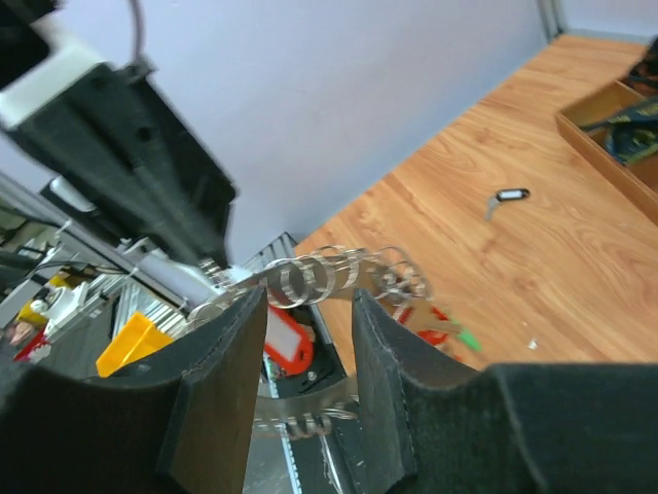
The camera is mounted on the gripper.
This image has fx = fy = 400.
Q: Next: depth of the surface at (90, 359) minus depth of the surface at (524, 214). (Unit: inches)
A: 97.3
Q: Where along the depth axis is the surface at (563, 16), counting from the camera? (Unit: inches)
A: 32.2
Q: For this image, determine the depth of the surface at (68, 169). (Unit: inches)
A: 7.9
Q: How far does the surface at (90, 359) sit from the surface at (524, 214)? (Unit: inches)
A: 133.0
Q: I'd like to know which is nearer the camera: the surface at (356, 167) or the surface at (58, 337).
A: surface at (356, 167)
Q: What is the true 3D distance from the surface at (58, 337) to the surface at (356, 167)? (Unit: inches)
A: 47.3
